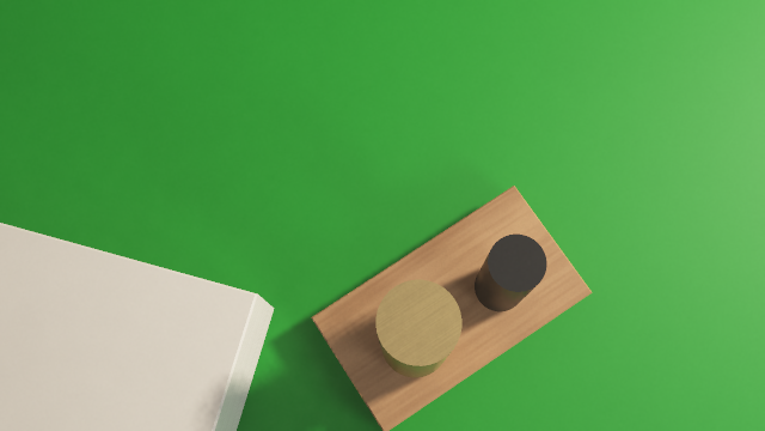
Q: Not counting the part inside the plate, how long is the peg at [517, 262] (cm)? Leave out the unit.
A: 5
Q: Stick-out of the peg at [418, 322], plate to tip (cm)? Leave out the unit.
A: 7
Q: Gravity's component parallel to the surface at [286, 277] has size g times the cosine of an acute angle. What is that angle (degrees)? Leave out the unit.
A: 90
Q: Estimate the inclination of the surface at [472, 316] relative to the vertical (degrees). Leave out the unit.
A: 90
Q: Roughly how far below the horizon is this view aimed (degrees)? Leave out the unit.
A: 76
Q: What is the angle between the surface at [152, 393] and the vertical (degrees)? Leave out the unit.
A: 90
